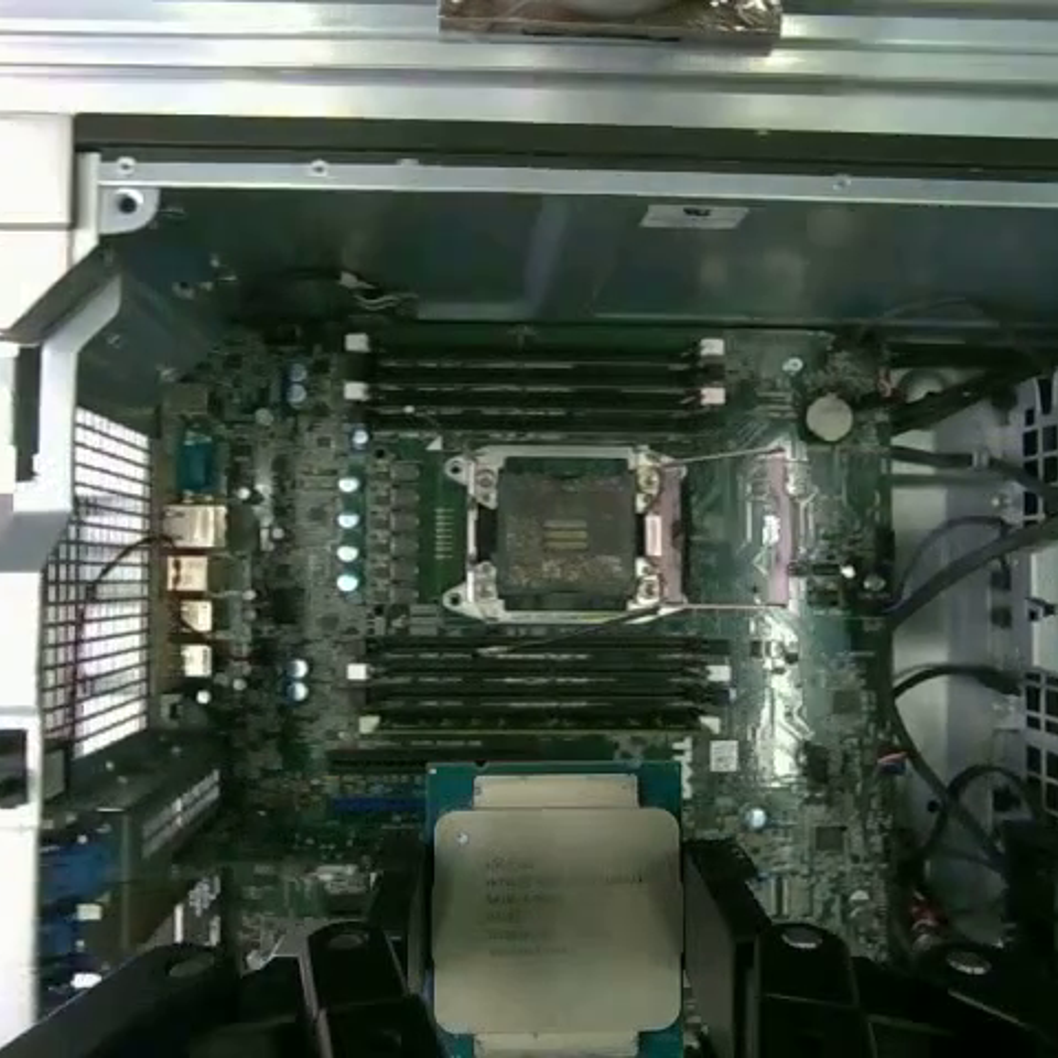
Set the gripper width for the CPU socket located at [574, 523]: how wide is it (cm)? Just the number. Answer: 9.2
